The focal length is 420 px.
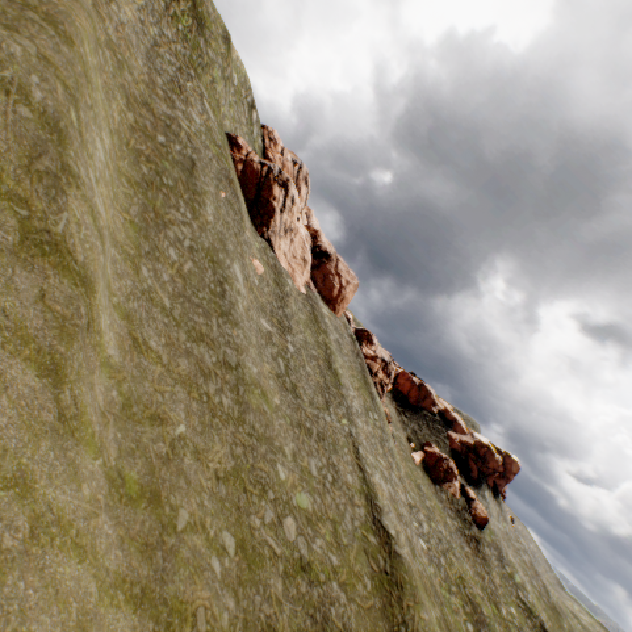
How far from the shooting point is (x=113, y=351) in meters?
16.1

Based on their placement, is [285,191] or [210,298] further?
[285,191]

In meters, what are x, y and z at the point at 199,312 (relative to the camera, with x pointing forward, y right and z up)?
(24.85, -7.07, 0.20)

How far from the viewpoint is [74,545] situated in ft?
35.5

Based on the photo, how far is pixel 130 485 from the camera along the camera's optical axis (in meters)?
14.9

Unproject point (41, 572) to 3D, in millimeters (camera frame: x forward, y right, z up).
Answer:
(9244, -6436, -5999)

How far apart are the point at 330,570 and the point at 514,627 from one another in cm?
3863

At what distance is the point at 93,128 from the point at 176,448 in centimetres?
1482

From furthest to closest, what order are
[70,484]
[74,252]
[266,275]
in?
[266,275] → [74,252] → [70,484]

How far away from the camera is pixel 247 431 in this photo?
24.3 meters

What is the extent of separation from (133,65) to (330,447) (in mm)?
32146

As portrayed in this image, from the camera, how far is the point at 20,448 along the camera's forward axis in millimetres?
9734

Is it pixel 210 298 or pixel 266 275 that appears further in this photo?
pixel 266 275

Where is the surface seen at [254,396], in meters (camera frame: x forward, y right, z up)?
(26.75, -4.05, -5.21)

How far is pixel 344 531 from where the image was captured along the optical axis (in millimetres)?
28866

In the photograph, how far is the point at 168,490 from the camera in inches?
656

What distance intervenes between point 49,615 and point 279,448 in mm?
18310

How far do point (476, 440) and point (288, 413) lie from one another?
1912 inches

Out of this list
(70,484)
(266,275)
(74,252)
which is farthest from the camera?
(266,275)

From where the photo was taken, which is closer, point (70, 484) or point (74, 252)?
point (70, 484)

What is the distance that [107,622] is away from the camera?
443 inches

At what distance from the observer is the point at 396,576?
99.9 ft

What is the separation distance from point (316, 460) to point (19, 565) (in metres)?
23.7
